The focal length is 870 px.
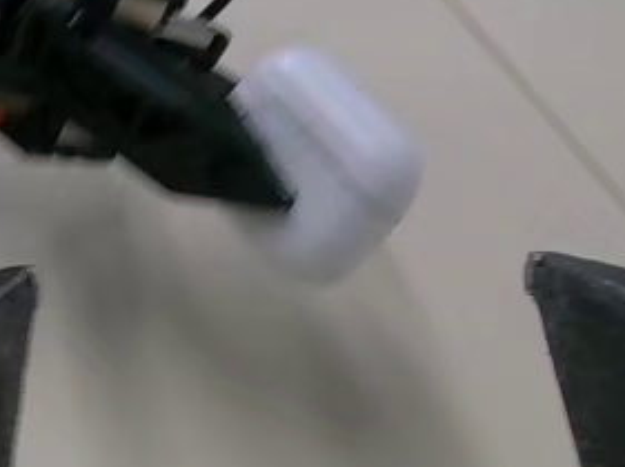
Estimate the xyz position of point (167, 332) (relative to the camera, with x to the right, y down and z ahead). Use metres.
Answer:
(-0.052, 0.035, 0.300)

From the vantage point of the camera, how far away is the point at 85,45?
212 millimetres

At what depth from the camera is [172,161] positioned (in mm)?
204

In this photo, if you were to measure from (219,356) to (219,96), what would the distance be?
0.384 ft

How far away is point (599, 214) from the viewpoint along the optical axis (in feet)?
1.17

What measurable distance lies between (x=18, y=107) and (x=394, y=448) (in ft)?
0.51

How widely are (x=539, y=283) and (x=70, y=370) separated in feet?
0.70

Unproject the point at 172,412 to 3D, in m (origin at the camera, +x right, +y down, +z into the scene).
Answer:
(-0.046, 0.058, 0.275)

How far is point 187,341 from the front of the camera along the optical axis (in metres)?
0.30

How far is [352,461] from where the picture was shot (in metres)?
0.27

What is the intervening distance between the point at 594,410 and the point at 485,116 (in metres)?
0.32

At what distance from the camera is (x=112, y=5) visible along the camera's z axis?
0.732ft

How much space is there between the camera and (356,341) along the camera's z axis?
0.30 meters

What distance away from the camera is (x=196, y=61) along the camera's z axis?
0.25 metres

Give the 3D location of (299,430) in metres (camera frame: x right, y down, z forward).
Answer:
(-0.005, 0.062, 0.273)

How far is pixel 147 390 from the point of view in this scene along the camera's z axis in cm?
28.1
